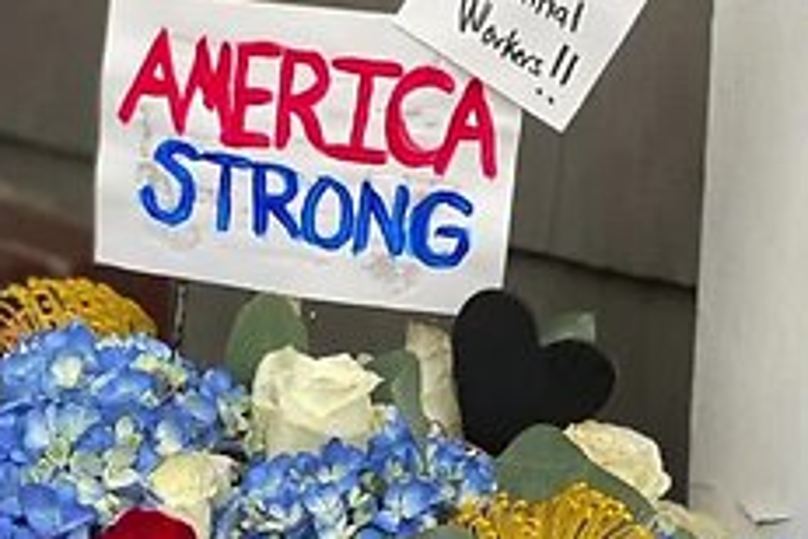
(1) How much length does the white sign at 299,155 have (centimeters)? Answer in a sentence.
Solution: The longest side of the white sign at 299,155 is approximately 18.5 cm.
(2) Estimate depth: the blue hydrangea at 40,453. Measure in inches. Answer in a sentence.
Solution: The blue hydrangea at 40,453 lies at roughly 63.2 in from the camera.
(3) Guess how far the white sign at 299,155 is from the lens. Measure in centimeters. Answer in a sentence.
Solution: The z-distance from the camera to the white sign at 299,155 is 174.0 cm.
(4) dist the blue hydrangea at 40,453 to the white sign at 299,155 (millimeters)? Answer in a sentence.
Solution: The estimated distance from the white sign at 299,155 to the blue hydrangea at 40,453 is 216 mm.
